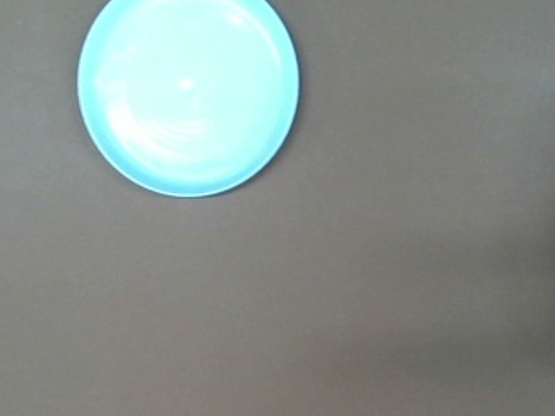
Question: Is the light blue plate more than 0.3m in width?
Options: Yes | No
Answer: No

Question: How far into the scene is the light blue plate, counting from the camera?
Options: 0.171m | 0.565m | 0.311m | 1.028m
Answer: 0.565m

